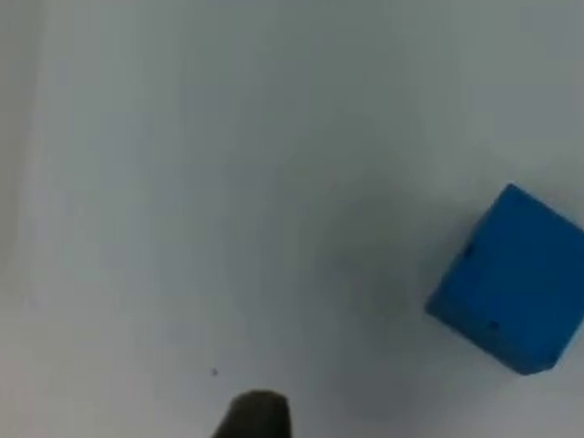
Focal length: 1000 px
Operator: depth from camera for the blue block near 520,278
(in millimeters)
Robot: 355 millimeters
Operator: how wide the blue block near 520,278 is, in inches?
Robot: 1.9 inches
